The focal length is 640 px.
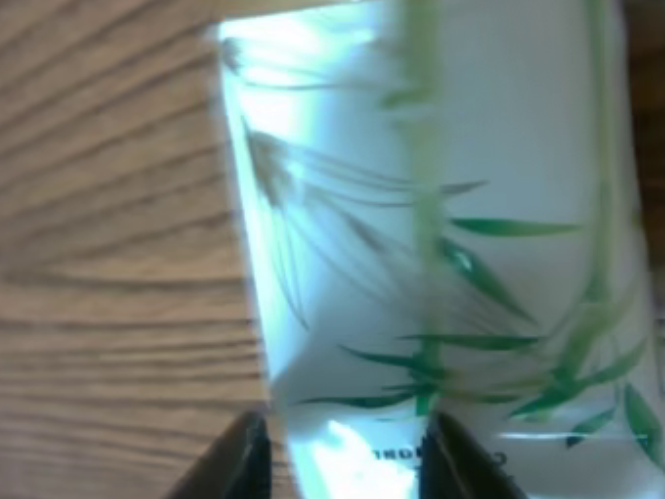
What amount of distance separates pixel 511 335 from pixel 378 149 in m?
0.035

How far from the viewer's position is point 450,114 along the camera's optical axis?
0.092m

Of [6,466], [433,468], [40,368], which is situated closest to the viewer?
[433,468]

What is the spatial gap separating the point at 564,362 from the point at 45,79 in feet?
0.409

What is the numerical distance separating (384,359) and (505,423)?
22mm

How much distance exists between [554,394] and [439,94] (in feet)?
0.165

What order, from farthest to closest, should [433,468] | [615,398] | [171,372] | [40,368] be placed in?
1. [40,368]
2. [171,372]
3. [615,398]
4. [433,468]

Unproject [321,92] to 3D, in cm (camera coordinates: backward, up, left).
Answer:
(-9.5, 2.4, 0.2)

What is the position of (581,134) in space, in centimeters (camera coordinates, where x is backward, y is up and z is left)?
(-9.3, 1.7, -3.7)

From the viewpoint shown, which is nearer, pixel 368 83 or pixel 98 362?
pixel 368 83

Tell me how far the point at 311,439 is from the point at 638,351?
0.184 feet

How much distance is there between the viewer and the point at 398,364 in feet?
0.338

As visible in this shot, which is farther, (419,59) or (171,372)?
(171,372)

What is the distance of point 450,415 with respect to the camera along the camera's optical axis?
3.76 inches

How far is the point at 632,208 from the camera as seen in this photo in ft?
0.323

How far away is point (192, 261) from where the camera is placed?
14.3cm

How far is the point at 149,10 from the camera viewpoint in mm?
126

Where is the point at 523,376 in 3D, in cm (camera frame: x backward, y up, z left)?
(-10.0, -2.0, -3.0)

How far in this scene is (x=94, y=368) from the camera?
0.169m

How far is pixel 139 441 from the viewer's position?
0.563 feet

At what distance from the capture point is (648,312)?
10.3cm

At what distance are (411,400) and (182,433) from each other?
0.267ft

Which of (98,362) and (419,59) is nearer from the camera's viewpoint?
(419,59)
